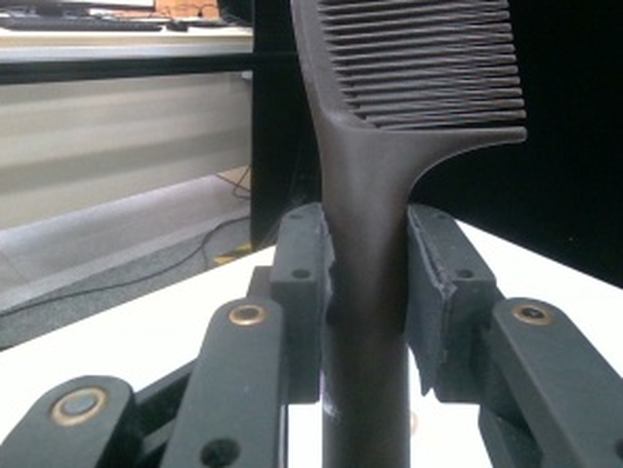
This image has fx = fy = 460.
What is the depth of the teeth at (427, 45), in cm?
10.1
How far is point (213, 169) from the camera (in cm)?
161.9
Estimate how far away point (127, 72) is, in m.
0.903
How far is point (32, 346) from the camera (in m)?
0.318
